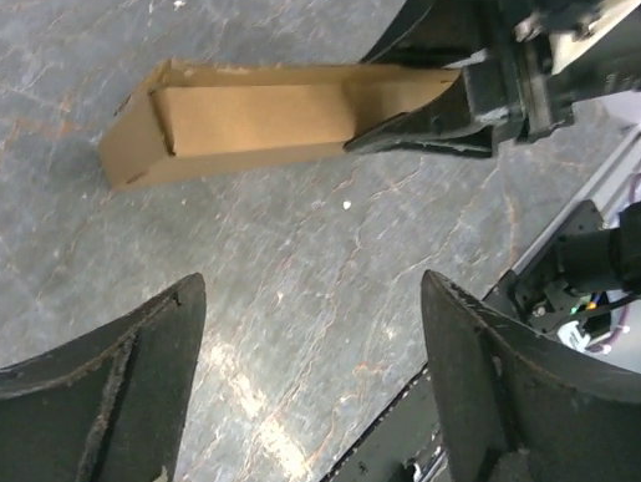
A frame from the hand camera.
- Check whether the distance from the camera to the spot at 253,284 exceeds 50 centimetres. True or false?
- False.
